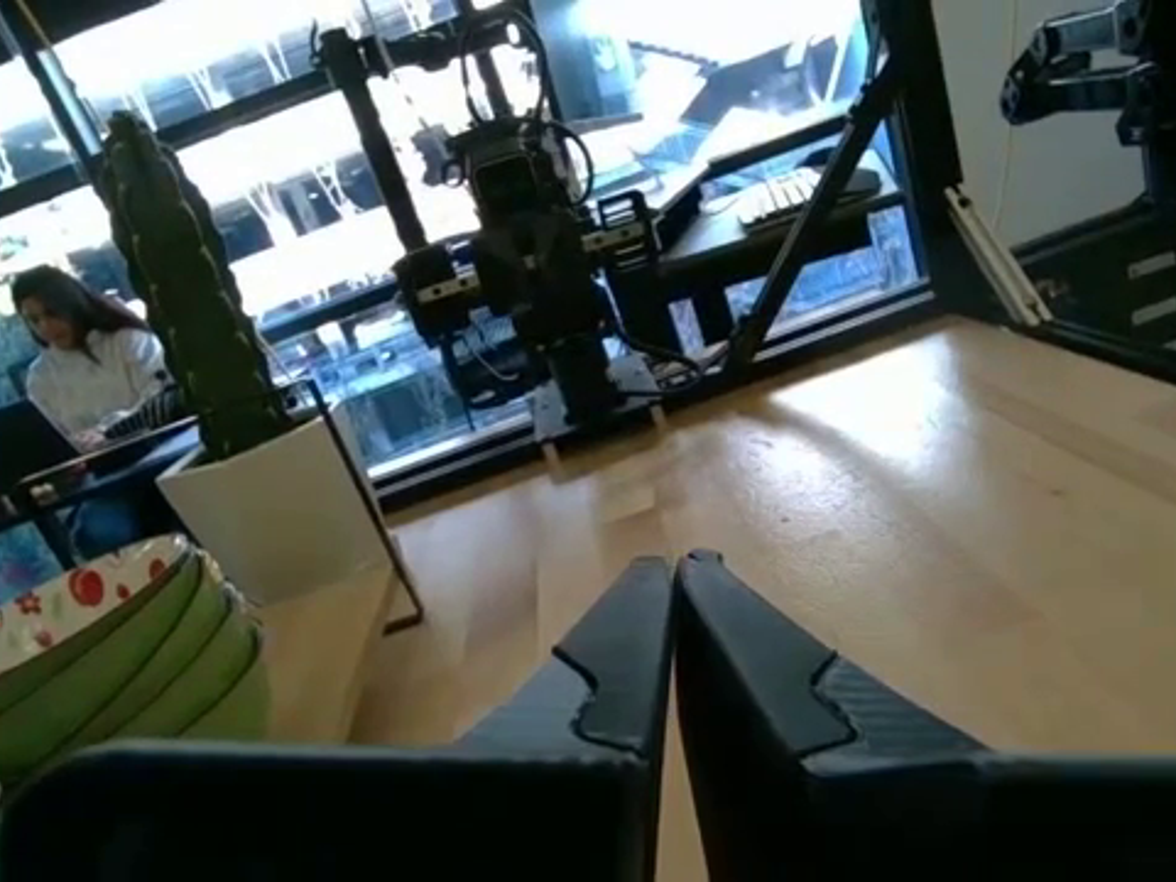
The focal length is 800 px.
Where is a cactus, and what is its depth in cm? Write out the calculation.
Location: (162, 224)
Endpoints: (140, 298), (226, 263)
Apparent size = sqrt((226 - 140)^2 + (298 - 263)^2) = 93 px
Physical size: about 6.1 cm
Depth = focal length * physical size / apparent size = 800 * 6.1 / 93 = 52.5 cm
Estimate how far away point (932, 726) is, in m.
0.061
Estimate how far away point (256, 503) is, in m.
0.540
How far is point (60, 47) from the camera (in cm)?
290.7
